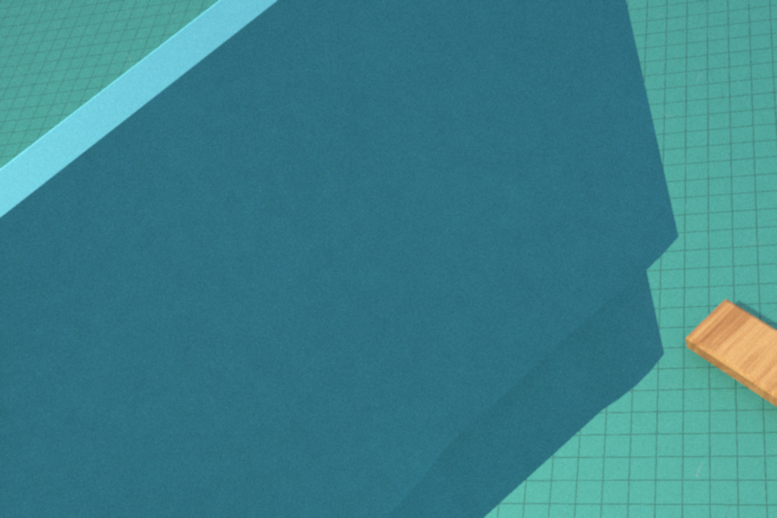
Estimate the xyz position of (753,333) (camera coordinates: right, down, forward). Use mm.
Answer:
(176, 36, 583)

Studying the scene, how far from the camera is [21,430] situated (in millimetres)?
240

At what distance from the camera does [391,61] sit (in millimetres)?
255

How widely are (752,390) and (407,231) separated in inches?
13.58

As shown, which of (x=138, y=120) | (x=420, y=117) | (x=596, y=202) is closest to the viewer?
(x=138, y=120)

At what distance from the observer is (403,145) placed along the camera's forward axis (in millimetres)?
269

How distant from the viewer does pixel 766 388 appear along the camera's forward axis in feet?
1.85

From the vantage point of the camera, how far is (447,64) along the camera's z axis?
0.873 feet

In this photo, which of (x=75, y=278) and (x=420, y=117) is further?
(x=420, y=117)

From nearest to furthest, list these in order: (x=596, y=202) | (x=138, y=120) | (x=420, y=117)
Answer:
(x=138, y=120) → (x=420, y=117) → (x=596, y=202)

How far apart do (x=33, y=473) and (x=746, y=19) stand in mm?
594

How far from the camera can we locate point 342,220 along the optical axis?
26.8cm

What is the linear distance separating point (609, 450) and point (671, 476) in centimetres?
3.3

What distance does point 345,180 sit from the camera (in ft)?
0.86

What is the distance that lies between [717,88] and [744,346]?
0.19 metres

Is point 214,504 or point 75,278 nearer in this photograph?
point 75,278

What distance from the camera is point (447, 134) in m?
0.28

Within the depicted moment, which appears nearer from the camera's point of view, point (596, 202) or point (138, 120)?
point (138, 120)

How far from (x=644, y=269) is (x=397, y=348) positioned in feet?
0.30

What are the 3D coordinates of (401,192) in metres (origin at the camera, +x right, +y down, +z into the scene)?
(0.003, -0.015, 0.275)

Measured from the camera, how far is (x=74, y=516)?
26.1cm

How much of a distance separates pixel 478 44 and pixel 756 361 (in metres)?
0.35

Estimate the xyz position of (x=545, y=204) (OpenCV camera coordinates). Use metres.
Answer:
(0.040, -0.014, 0.311)
